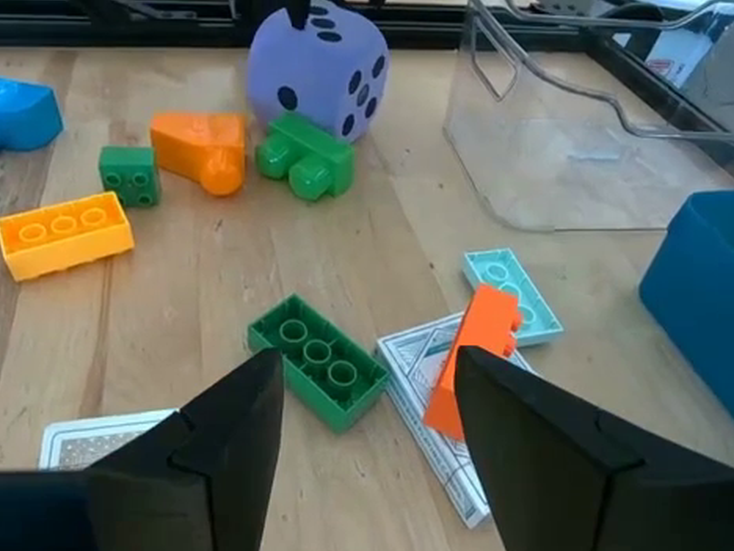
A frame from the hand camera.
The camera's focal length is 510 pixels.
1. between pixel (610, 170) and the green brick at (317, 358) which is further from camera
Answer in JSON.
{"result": "pixel (610, 170)"}
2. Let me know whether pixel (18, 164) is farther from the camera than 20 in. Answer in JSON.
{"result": false}
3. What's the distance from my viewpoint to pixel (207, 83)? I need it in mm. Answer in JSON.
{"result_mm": 427}
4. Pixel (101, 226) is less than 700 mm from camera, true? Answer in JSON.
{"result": true}
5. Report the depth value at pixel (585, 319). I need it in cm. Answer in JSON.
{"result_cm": 31.1}
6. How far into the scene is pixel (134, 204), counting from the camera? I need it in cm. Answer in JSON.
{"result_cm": 30.8}
